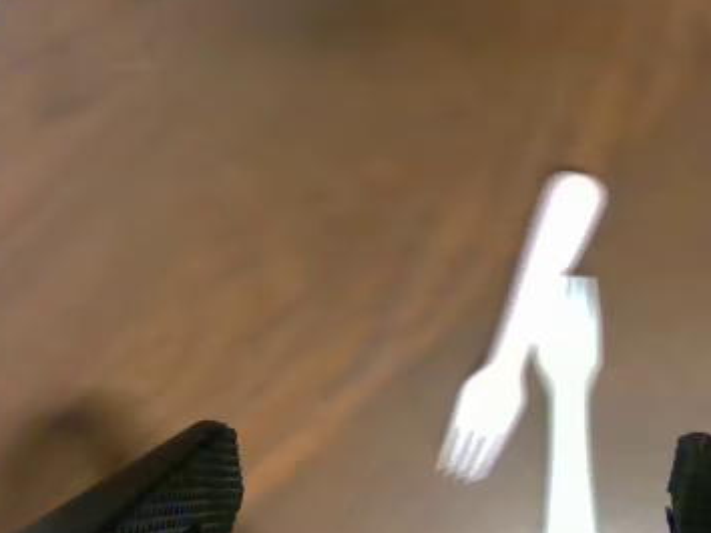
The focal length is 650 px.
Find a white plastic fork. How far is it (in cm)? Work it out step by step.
Location: (569, 204)
Edges: (460, 477), (584, 173)
Span in the image = sqrt((584 - 460)^2 + (477 - 173)^2) = 328 px
Real span: about 16.6 cm
Distance = focal length * real span / span in the image = 650 * 16.6 / 328 = 32.9 cm
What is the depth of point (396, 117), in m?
0.350
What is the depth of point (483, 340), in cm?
33.4
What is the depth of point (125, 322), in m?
0.372
